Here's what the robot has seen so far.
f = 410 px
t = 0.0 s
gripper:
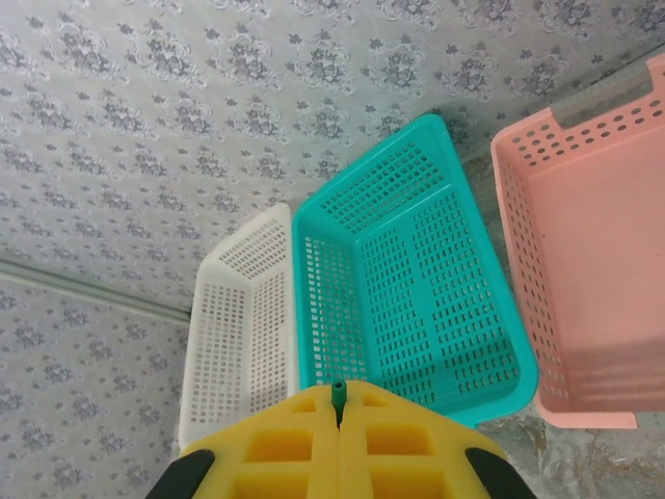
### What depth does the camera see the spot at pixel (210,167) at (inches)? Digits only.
23.3

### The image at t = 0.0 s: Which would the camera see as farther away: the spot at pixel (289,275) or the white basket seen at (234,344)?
white basket seen at (234,344)

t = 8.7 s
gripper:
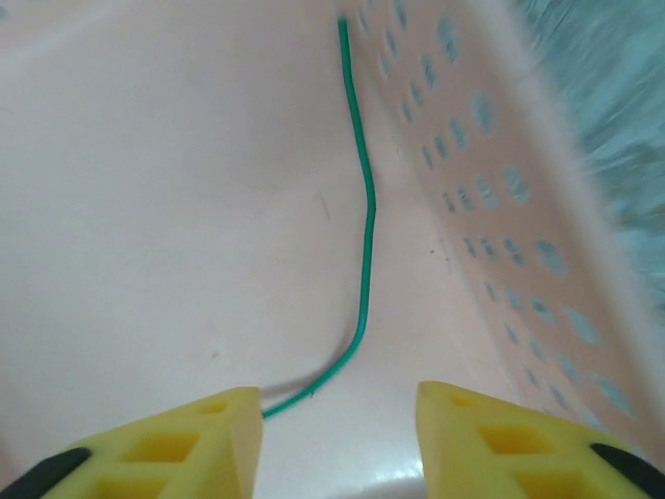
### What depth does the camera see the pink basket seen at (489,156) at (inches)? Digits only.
3.2

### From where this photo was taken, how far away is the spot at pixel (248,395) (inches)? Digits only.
3.4

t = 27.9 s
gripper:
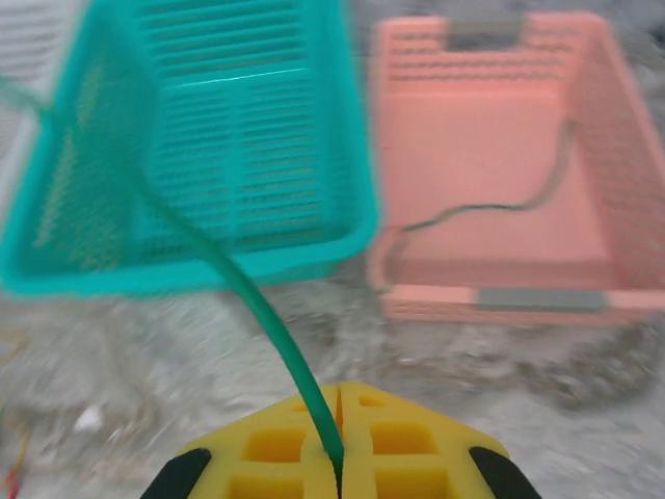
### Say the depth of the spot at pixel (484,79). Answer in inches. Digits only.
17.1

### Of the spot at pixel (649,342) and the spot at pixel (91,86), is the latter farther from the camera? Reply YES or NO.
YES

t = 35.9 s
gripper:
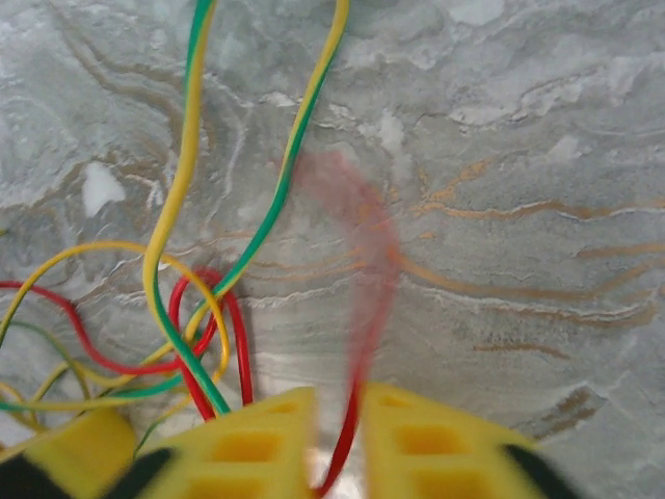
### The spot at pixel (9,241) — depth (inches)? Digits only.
6.6

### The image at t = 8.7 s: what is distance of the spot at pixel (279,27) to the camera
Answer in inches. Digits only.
5.6

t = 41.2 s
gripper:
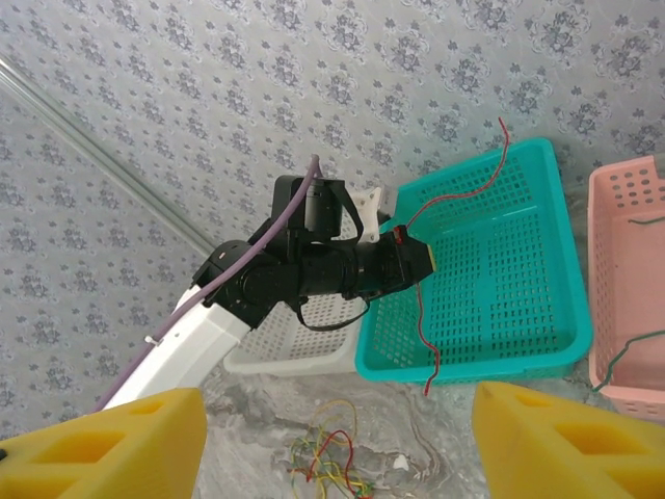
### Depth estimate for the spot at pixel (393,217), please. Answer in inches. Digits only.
26.5

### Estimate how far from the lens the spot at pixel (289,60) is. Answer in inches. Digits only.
23.7

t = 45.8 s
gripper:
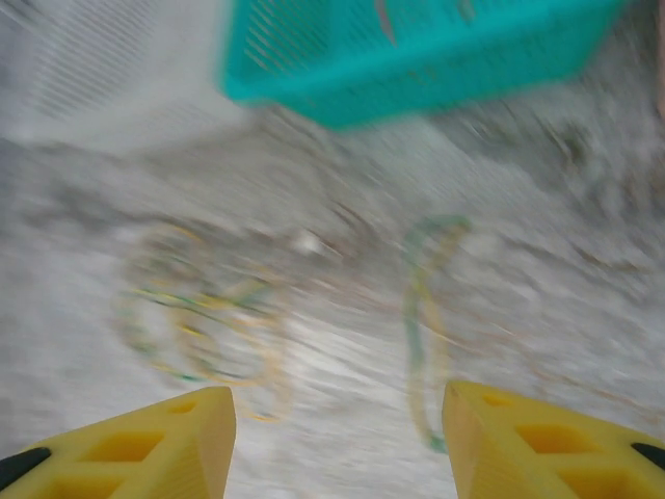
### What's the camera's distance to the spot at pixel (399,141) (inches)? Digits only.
12.6

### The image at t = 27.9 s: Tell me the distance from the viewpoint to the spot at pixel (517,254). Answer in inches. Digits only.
13.9

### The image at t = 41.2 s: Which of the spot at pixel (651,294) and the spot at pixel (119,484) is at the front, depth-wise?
spot at pixel (119,484)

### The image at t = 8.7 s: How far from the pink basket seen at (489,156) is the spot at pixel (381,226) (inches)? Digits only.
2.6

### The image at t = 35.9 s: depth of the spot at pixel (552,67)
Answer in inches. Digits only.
3.1

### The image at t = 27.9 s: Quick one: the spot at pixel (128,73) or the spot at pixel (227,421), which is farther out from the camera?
spot at pixel (128,73)

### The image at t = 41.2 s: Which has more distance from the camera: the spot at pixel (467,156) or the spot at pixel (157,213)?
spot at pixel (157,213)

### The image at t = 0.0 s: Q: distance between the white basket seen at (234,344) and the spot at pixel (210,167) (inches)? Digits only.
12.8

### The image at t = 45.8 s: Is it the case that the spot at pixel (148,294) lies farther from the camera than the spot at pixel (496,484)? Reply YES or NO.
YES

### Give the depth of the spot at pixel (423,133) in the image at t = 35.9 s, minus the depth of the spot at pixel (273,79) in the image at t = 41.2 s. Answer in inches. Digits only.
-21.4

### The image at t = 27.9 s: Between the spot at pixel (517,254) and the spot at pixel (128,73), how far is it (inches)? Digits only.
17.3

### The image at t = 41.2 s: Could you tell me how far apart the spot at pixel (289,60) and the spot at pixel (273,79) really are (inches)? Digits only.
1.8

